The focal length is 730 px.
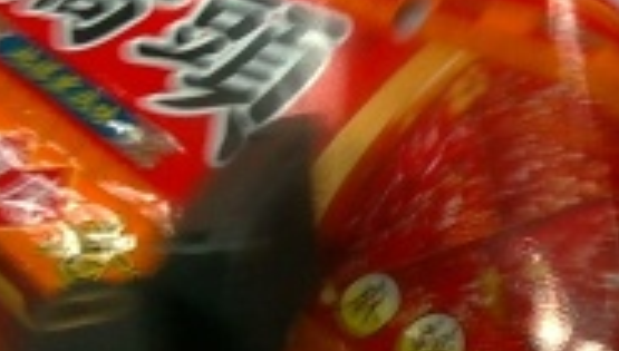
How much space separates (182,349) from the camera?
0.072 m

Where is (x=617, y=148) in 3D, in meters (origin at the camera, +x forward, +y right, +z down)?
(0.095, 0.042, -0.004)

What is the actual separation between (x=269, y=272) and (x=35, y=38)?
0.078 m

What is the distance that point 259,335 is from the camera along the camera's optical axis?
0.073 metres

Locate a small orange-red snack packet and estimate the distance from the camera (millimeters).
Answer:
(155, 41), 126 millimeters

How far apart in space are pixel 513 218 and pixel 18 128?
80 mm

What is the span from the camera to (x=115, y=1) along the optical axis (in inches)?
5.16

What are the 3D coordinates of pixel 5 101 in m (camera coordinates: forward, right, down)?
(0.127, -0.048, -0.012)

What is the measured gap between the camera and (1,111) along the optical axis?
0.126 m

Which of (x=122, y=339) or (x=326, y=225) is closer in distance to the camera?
(x=122, y=339)

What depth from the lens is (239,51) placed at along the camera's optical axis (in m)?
0.122

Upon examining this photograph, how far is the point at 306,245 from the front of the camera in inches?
3.35

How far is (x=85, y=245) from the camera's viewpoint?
0.103m

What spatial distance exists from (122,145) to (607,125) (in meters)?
0.074

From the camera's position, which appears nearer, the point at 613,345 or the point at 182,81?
the point at 613,345

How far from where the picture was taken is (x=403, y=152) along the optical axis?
3.65 inches

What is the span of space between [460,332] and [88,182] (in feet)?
0.202

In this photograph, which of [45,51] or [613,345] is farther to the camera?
[45,51]
